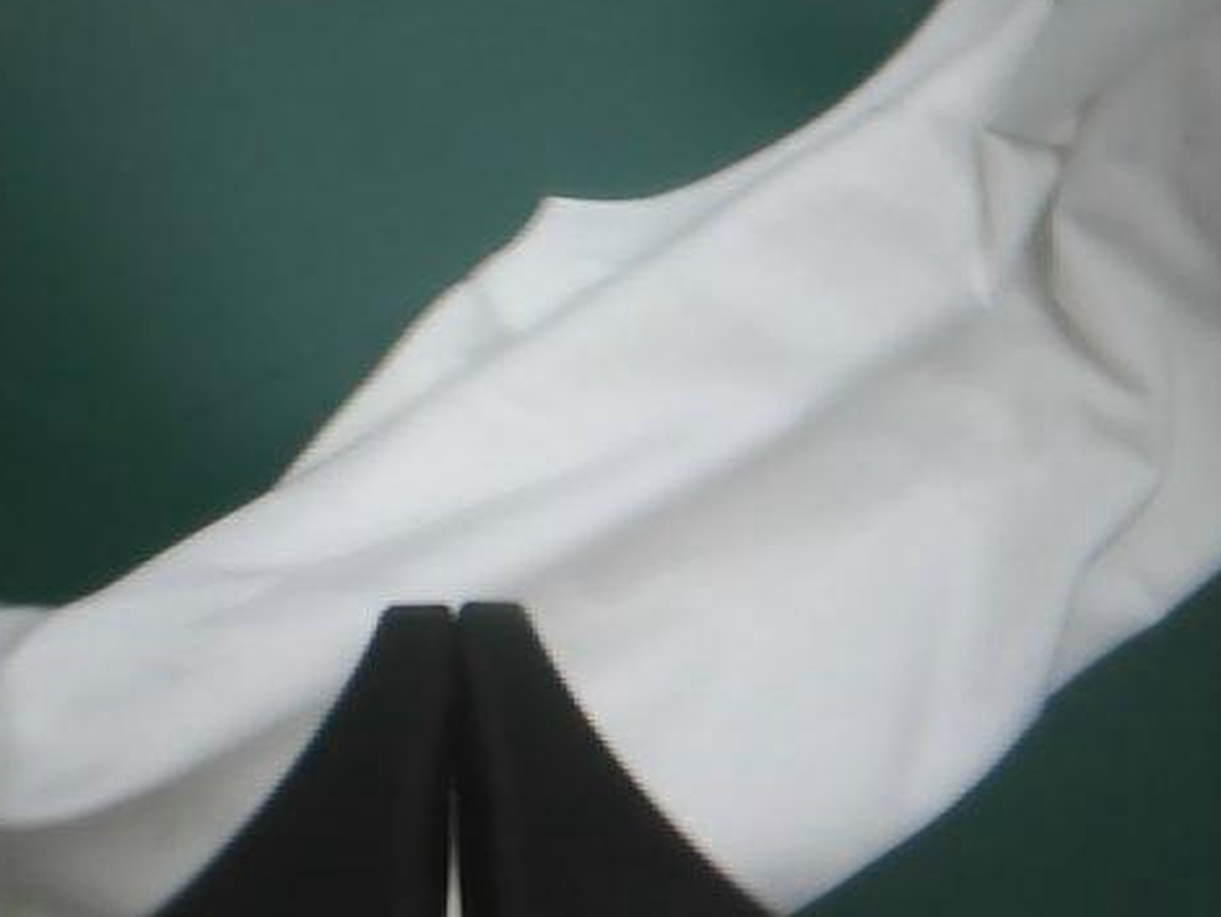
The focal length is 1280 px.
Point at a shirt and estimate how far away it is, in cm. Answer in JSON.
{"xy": [749, 471], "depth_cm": 27.2}
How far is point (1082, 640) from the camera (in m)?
0.282
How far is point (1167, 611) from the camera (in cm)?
28.7
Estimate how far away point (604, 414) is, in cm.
26.4
